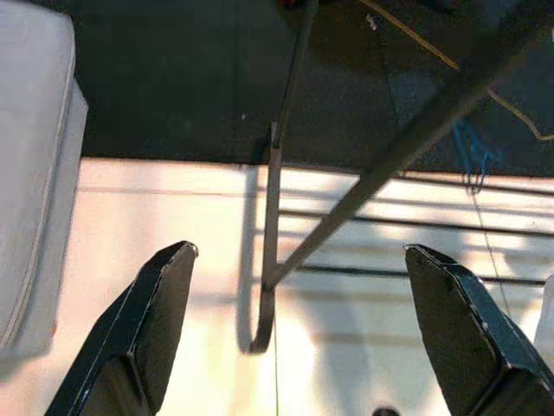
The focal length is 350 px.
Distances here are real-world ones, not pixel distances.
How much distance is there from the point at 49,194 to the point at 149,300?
0.440 m

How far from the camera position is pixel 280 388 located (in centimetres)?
63.2

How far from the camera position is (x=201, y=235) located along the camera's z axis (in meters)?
0.724

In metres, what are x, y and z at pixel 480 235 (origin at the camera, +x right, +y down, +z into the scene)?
(0.473, 0.069, 0.830)

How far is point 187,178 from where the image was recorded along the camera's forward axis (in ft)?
2.537

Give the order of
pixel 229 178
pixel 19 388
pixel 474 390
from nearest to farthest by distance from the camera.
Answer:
pixel 474 390 → pixel 19 388 → pixel 229 178

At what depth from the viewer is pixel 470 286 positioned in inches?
3.26

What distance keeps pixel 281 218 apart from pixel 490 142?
0.632 m

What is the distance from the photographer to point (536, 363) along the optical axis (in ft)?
0.221

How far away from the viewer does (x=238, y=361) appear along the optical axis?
0.640 m

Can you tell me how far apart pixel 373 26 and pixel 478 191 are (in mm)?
590

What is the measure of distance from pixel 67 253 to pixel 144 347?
70.5 cm

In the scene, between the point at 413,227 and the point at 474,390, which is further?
the point at 413,227

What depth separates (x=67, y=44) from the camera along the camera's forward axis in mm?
501

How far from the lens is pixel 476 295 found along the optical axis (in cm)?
8.1

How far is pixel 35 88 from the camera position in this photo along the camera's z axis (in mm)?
453

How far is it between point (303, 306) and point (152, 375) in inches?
25.30

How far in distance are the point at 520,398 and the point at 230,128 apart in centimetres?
83.3

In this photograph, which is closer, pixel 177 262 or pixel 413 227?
pixel 177 262

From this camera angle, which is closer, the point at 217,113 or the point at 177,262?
the point at 177,262

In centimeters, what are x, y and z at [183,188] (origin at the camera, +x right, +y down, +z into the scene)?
(-20.9, -3.8, 76.2)

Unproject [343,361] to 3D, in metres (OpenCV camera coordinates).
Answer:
(0.119, 0.294, 0.667)

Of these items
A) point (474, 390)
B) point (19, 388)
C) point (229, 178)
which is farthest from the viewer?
point (229, 178)
